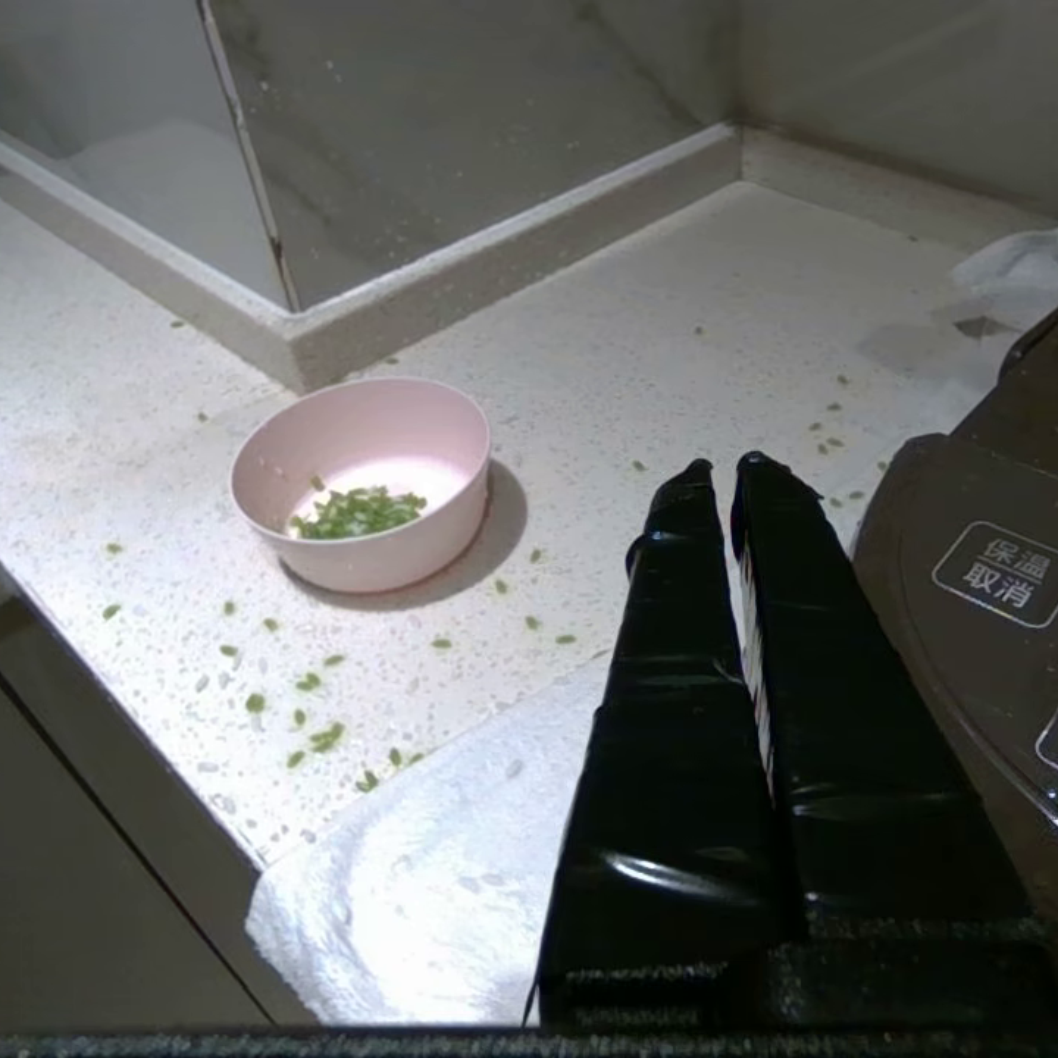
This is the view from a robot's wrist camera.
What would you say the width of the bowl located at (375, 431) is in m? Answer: 0.12 meters
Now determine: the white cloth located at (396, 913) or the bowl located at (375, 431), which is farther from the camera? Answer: the bowl
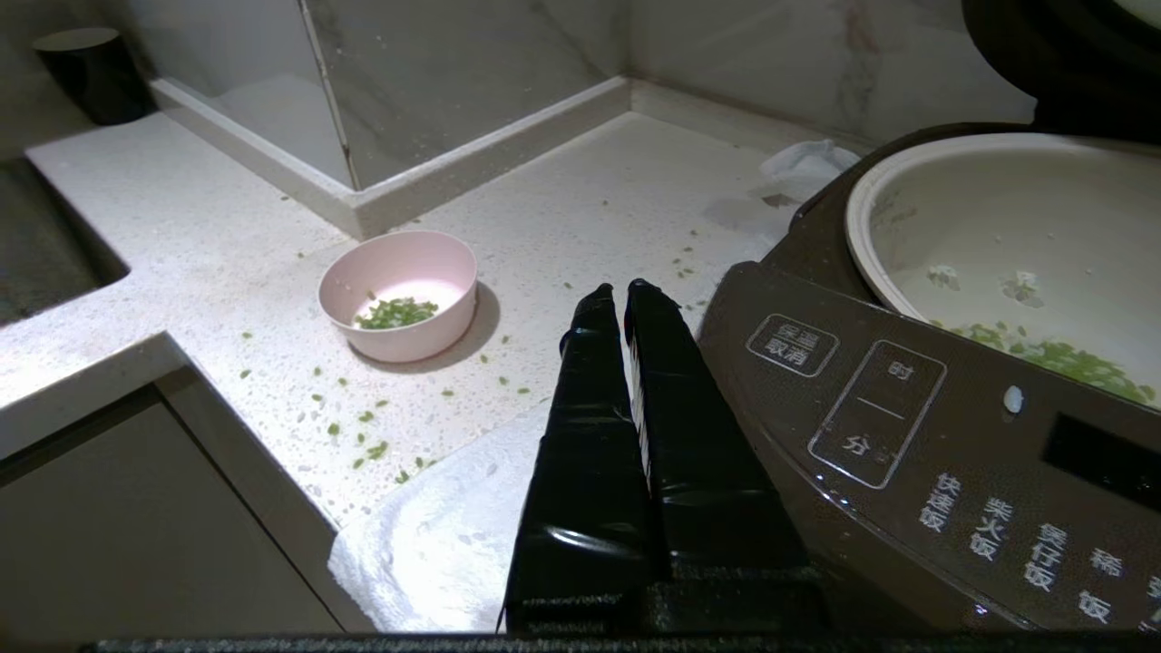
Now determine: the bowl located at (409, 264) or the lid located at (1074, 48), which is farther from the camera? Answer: the bowl
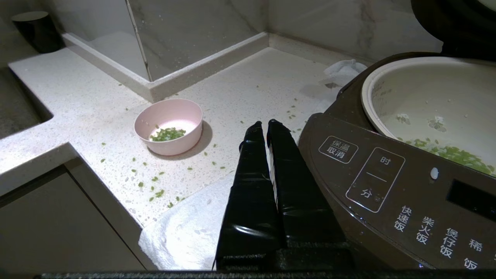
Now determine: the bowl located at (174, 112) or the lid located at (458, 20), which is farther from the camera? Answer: the bowl
